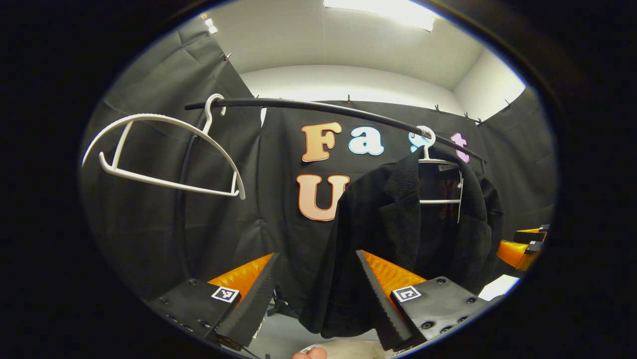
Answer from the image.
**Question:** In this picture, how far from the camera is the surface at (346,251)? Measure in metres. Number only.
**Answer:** 0.374

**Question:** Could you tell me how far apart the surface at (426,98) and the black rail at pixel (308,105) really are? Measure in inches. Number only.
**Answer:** 61.6

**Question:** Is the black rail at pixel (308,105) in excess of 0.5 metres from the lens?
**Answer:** No.

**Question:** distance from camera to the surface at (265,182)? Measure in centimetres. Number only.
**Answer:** 97.9

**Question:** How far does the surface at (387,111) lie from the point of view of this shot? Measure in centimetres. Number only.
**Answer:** 95.7

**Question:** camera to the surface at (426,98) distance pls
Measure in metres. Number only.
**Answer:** 1.080

